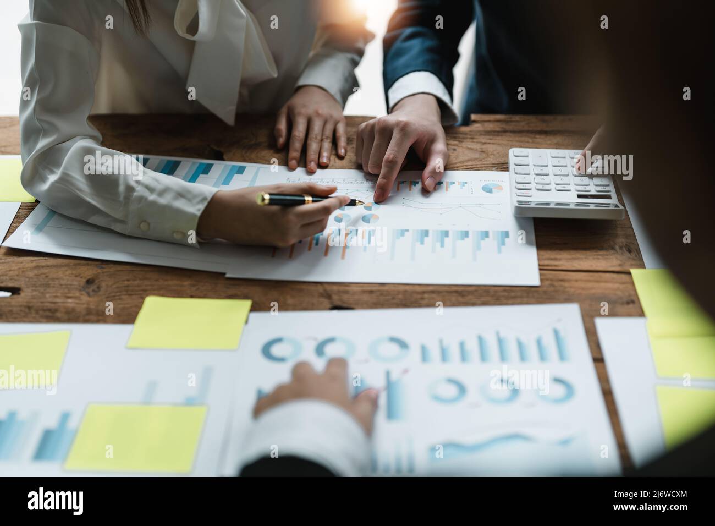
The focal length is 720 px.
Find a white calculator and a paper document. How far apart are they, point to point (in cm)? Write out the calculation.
White calculator: pixel (559, 187), depth ≈ 68.9 cm
Paper document: pixel (449, 384), depth ≈ 54.7 cm
Gap across the image ≈ 20.6 cm
Depth gap = 68.9 - 54.7 = 14.2 cm
Straight-line distance = √(gap across the image² + depth gap²) = √(20.6² + 14.2²) = 25.0 cm
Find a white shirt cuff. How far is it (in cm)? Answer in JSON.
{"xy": [309, 437], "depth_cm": 50.5}
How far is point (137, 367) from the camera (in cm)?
56.4
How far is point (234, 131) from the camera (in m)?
0.82
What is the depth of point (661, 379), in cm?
54.5
